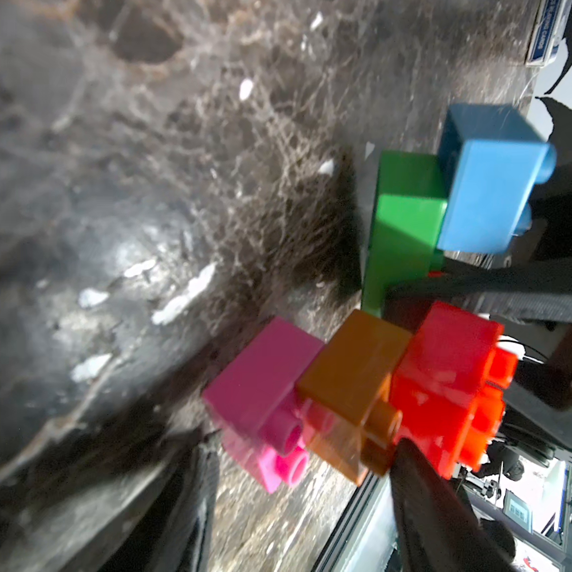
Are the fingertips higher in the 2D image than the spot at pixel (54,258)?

no

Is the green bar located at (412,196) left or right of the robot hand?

right

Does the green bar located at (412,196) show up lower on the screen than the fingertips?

no

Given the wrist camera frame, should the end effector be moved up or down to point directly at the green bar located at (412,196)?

up

